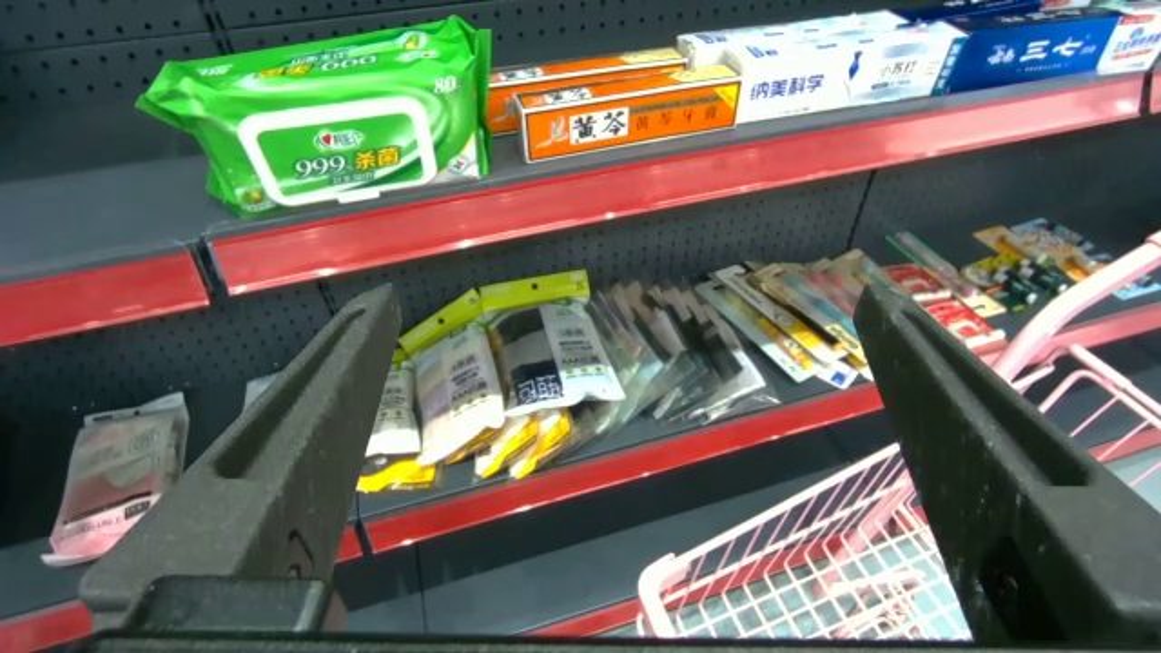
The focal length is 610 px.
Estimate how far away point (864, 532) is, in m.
0.989
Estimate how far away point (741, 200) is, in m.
0.902
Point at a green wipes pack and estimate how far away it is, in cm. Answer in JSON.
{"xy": [340, 118], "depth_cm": 37.5}
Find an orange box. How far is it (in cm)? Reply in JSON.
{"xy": [583, 118], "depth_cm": 46.0}
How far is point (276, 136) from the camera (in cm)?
37.3
